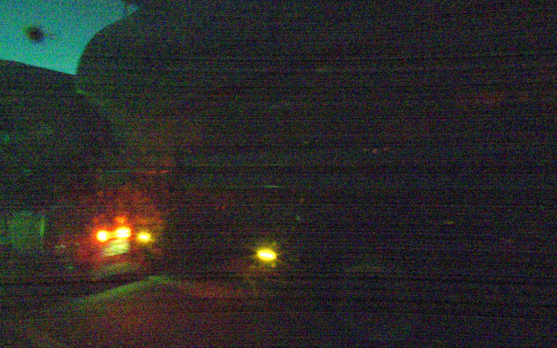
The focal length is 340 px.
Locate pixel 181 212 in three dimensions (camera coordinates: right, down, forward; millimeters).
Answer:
(-1318, 510, 4634)

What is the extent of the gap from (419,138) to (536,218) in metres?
0.94

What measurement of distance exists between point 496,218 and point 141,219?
374cm

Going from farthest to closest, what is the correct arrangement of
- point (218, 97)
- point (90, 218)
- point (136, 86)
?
point (90, 218) → point (136, 86) → point (218, 97)

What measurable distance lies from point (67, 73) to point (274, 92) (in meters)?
5.89

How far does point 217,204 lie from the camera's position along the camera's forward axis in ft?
11.8

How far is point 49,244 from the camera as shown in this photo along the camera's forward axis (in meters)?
4.93

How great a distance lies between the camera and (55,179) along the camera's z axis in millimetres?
6443

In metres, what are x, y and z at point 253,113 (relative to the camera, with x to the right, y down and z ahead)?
(-0.22, -0.52, 3.00)

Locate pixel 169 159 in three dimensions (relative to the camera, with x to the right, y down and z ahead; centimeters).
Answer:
(-142, -18, 443)

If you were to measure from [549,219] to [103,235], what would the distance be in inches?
176

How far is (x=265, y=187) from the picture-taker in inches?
112

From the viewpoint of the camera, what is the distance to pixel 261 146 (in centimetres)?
307

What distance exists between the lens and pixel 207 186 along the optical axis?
358 centimetres

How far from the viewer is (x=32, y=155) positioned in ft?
20.3

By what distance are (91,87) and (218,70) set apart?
5.34m

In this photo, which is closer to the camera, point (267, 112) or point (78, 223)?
point (267, 112)

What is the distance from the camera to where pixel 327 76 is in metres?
2.52

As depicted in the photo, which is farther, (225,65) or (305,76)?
(225,65)

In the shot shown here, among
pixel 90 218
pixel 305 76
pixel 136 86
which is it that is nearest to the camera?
pixel 305 76

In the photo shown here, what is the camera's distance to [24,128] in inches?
241

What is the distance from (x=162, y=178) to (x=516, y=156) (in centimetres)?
363

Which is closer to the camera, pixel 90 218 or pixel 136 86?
pixel 136 86
